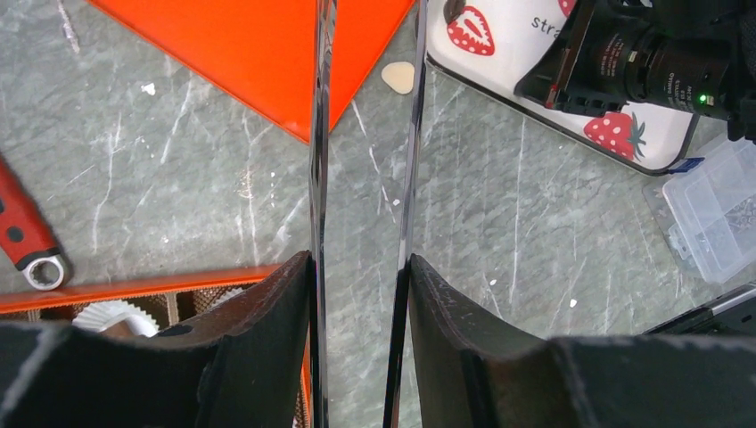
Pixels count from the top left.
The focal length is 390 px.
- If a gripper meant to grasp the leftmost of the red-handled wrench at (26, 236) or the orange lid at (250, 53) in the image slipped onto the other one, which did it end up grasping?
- The orange lid
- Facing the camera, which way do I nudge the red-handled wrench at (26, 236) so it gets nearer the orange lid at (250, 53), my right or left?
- Left
